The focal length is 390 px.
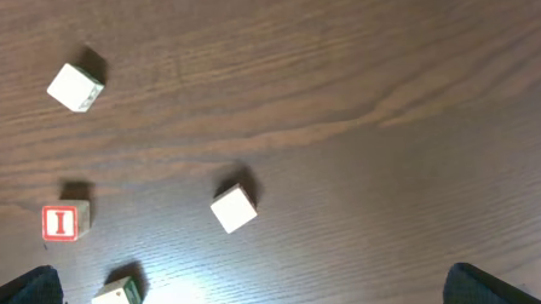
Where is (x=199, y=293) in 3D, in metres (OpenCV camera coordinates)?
(-0.069, 0.136, 0.375)

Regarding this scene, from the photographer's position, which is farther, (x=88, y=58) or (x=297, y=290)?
(x=297, y=290)

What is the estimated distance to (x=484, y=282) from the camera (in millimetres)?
83

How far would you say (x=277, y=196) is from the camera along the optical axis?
1.226ft

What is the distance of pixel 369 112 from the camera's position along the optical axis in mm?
374

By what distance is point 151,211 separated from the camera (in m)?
0.367

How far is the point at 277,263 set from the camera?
378mm

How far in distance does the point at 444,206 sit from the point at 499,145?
0.251 ft

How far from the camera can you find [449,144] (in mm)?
380

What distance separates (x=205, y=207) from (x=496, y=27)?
0.320 meters

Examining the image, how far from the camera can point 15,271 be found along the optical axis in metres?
0.363

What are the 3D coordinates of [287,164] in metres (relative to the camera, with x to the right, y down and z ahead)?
(0.015, 0.011, 0.372)

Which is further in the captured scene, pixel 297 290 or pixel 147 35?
pixel 297 290

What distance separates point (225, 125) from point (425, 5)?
0.707ft

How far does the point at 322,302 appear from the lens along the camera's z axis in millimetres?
383

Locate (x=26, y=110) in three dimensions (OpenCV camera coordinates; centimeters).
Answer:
(-23.0, -3.9, 35.4)

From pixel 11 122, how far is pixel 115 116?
99mm

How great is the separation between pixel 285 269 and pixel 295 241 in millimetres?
29

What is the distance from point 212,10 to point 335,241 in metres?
0.246

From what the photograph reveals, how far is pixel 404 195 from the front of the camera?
1.249 feet
